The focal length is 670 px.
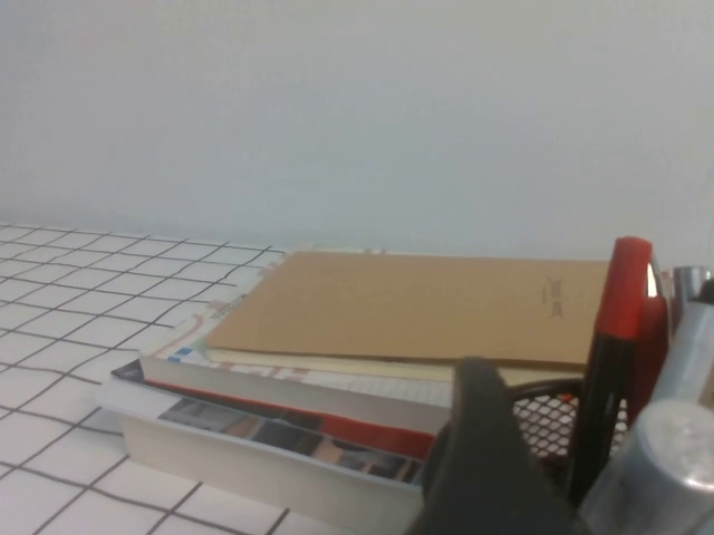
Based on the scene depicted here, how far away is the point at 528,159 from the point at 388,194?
0.122 metres

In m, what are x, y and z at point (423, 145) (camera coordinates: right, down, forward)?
(0.062, -0.107, 0.553)

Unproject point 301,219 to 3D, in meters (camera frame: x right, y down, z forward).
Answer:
(-0.043, -0.053, 0.630)

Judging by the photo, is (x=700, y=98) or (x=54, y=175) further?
(x=54, y=175)

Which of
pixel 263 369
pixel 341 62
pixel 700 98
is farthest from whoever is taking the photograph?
pixel 341 62

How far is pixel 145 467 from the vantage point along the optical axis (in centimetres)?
33.8

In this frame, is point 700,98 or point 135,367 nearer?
point 135,367

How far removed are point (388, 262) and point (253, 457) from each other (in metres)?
0.157

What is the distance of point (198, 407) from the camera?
0.316 metres

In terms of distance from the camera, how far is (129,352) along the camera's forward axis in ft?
1.514

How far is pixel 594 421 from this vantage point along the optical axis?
176 millimetres

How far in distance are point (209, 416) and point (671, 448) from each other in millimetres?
243

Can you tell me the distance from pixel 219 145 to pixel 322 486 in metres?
0.424

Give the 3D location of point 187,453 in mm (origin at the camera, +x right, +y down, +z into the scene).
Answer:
(-75, 83, 316)

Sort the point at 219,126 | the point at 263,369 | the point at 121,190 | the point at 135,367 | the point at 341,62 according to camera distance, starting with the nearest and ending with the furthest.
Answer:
the point at 263,369, the point at 135,367, the point at 341,62, the point at 219,126, the point at 121,190

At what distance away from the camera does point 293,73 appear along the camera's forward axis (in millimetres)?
573

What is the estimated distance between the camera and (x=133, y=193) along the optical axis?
2.289ft

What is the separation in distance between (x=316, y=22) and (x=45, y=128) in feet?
1.100

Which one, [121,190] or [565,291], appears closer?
[565,291]

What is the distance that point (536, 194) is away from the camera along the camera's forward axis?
1.746ft

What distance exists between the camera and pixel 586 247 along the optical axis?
53.2 centimetres

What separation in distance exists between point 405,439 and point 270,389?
2.64 inches

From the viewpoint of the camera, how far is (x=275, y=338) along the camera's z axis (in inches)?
12.69
